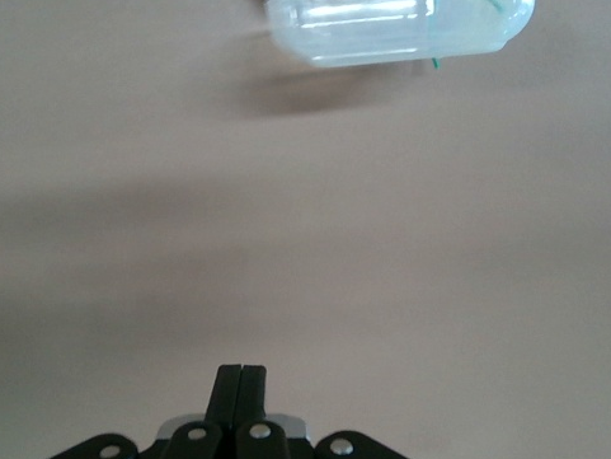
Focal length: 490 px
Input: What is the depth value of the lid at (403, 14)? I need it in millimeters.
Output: 258
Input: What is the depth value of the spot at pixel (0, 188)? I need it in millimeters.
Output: 298
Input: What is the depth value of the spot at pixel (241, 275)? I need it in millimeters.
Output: 345
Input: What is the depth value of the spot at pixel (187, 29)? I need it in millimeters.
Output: 288
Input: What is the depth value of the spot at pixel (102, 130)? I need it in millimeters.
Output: 298
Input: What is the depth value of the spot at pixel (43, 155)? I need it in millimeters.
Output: 296
